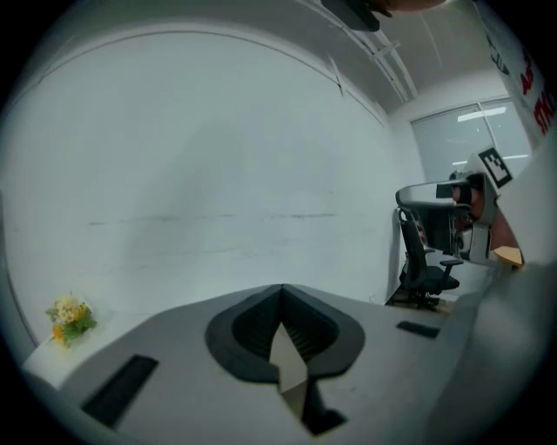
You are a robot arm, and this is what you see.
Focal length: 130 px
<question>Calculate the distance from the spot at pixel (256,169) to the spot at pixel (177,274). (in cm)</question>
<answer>41.2</answer>
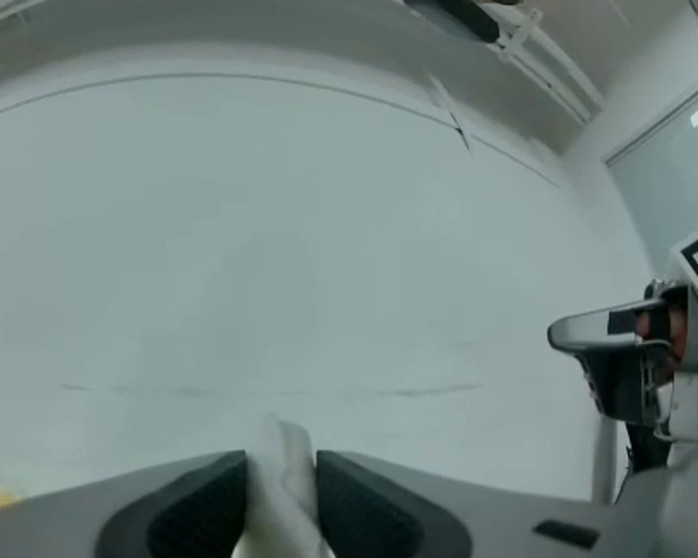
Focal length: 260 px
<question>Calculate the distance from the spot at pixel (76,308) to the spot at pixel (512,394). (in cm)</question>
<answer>110.7</answer>
